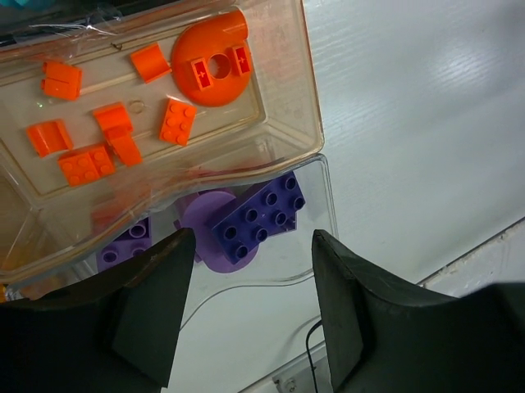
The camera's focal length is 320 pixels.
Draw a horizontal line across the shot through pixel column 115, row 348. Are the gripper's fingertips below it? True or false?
False.
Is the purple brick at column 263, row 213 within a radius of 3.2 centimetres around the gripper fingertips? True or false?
False.
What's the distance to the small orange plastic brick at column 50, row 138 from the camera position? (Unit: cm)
Roughly 16.5 centimetres.
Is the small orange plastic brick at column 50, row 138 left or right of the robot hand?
Left.
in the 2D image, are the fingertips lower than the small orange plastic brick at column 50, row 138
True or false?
True.
